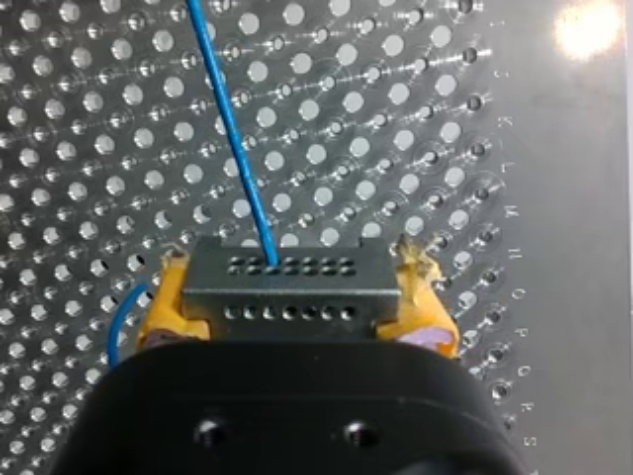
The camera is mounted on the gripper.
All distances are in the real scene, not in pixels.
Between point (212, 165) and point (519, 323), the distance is 18.4 cm.
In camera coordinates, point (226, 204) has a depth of 32.1 cm.
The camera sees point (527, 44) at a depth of 28.8 cm.
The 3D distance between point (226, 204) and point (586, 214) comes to 18.5 cm.
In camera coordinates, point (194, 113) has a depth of 30.9 cm.
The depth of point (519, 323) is 32.3 cm.
